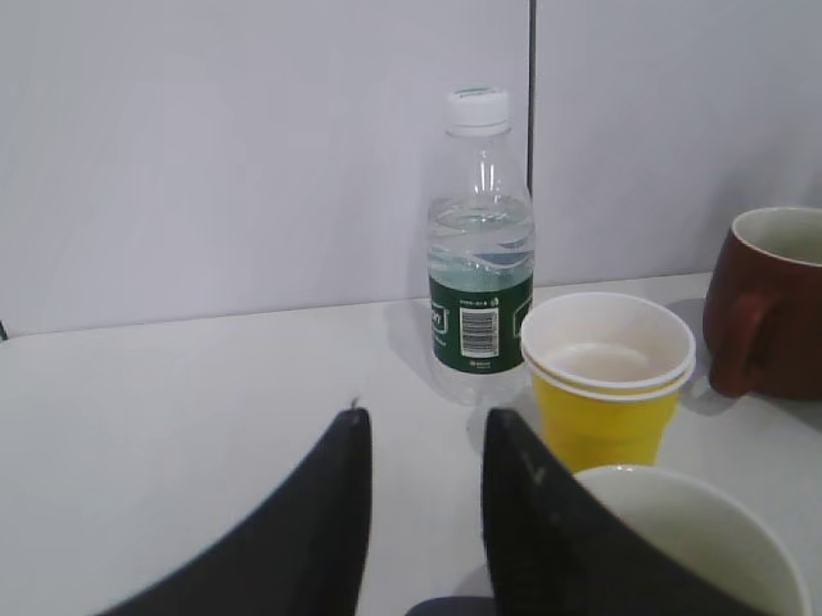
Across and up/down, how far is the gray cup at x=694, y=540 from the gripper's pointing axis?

0.086m to the right / 0.071m down

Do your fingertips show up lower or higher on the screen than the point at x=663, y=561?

higher

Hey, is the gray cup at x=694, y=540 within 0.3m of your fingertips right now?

yes

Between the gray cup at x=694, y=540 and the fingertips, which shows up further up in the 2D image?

the fingertips

